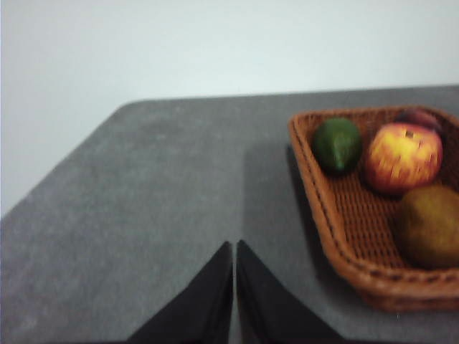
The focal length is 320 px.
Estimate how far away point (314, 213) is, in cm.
25.3
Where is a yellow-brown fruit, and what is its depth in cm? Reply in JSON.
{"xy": [431, 226], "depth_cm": 24.2}
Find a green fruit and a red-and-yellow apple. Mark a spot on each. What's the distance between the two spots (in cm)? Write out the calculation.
Green fruit: at (337, 144), depth ≈ 36.1 cm
Red-and-yellow apple: at (402, 156), depth ≈ 30.7 cm
Gap in the image plane ≈ 4.7 cm
Depth gap = 36.1 − 30.7 = 5.4 cm
Total distance = √(gap in the image plane² + depth gap²) = √(4.7² + 5.4²) = 7.2 cm
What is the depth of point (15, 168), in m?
0.80
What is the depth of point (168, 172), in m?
0.44
